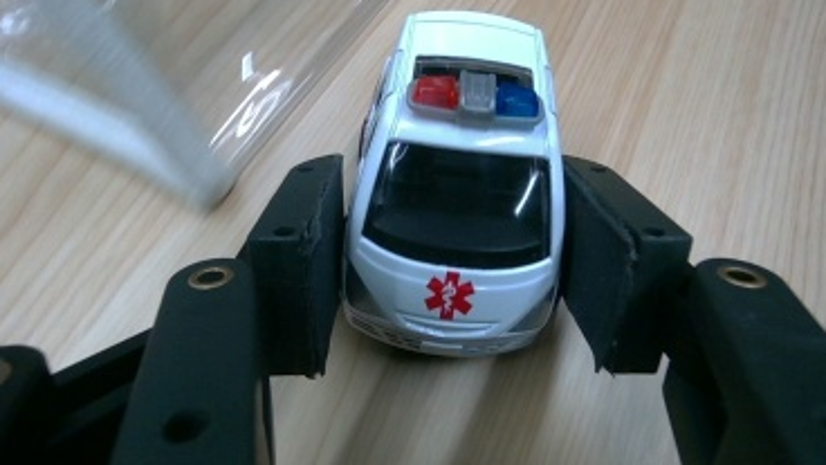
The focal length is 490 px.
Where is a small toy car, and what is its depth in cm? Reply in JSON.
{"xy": [459, 201], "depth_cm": 8.8}
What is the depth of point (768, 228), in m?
0.122
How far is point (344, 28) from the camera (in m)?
0.147
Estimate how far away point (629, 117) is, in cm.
13.6
